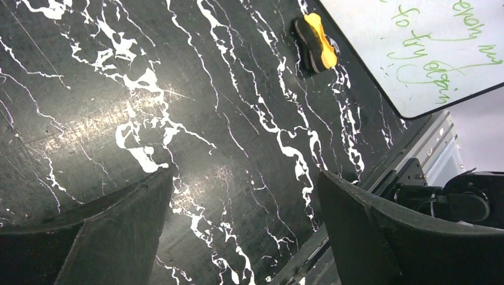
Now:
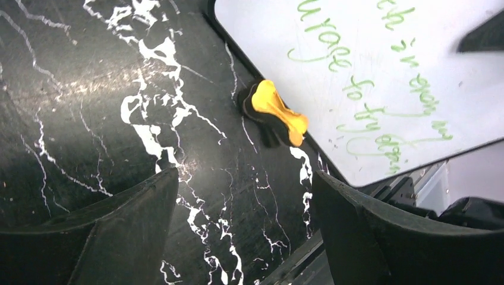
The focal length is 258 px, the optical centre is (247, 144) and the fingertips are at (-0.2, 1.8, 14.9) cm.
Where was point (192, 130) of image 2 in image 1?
[182, 146]
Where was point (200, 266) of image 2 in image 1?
[209, 268]
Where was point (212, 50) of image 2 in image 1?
[190, 72]
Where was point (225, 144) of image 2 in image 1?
[216, 154]
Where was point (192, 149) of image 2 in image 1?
[186, 163]
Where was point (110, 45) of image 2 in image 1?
[99, 84]
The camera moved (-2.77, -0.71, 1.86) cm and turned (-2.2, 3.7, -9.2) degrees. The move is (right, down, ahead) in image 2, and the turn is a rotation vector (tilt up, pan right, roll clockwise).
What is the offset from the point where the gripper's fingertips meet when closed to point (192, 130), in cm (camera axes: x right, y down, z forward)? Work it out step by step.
Match in image 1: (182, 146)
Lens distortion: small
Corrected for the turn = (182, 146) rotated by (2.2, -3.7, 9.2) degrees = (165, 124)
Disparity in x = 165 - 192 = -27 px
Pixels from centre = 165 - 247 = -82 px
Depth = (focal length × move right - pixels from centre × move ahead) / disparity = (258 × (-2.77) - (-82) × 1.86) / (-27) = (-714.66 - (-152.52)) / (-27) = -562.14 / (-27) = 20.8 cm
Right of the camera = (x - centre x) × depth / focal length = (192 - 247) × 20.8 / 258 = -4.4 cm
Down from the camera = (y - centre y) × depth / focal length = (130 - 144) × 20.8 / 258 = -1.1 cm
From the fingertips = (right, down, depth) - fingertips = (-4.4, -1.1, 20.8) - (-0.2, 1.8, 14.9) = (-4.2, -2.9, 5.9) cm
Would the fingertips close on that exact spot? no
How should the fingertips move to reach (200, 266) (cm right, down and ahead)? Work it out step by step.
Match in image 1: (209, 268)
Lens distortion: small
Corrected for the turn = (209, 268) rotated by (2.2, -3.7, 9.2) degrees = (174, 249)
Disparity in x = 174 - 200 = -26 px
Pixels from centre = 174 - 247 = -73 px
Depth = (focal length × move right - pixels from centre × move ahead) / disparity = (258 × (-2.77) - (-73) × 1.86) / (-26) = (-714.66 - (-135.78)) / (-26) = -578.88 / (-26) = 22.3 cm
Right of the camera = (x - centre x) × depth / focal length = (200 - 247) × 22.3 / 258 = -4.1 cm
Down from the camera = (y - centre y) × depth / focal length = (266 - 144) × 22.3 / 258 = 10.5 cm
From the fingertips = (right, down, depth) - fingertips = (-4.1, 10.5, 22.3) - (-0.2, 1.8, 14.9) = (-3.9, 8.7, 7.4) cm
Would the fingertips close on that exact spot? no
